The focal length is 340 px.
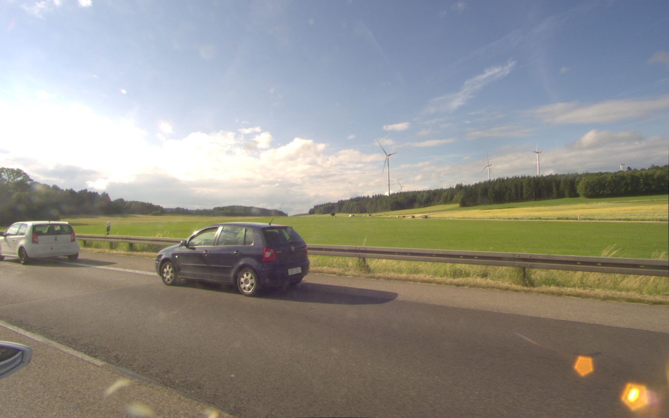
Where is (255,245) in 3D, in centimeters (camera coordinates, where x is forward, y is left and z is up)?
(795, 184, -67)

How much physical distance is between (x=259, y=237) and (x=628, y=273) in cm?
721

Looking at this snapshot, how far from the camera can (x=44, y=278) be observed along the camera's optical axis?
8.77 m

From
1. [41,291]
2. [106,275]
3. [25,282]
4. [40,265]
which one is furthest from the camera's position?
[40,265]

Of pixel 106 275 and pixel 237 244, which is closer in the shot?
pixel 237 244

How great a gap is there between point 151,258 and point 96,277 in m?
4.36

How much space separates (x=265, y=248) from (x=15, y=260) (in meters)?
12.4

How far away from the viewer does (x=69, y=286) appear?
7701 mm

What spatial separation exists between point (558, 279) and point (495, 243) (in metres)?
29.5

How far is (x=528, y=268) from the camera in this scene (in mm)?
7523

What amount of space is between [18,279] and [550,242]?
139 feet

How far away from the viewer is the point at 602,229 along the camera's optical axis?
2267 inches

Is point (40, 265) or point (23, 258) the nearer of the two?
point (40, 265)

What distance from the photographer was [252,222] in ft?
25.1

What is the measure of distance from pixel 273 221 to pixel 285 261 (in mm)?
1006

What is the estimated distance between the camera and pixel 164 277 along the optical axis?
801 cm

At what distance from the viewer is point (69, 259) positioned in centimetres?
1320

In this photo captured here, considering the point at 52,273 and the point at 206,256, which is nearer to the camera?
the point at 206,256

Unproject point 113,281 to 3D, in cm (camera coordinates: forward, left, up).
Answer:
(839, 543, -156)

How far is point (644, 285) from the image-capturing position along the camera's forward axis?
382 inches

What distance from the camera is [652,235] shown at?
4206 centimetres

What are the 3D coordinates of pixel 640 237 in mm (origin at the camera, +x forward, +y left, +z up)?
(41430, -37082, -2528)

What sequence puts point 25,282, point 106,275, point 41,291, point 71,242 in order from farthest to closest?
point 71,242
point 106,275
point 25,282
point 41,291
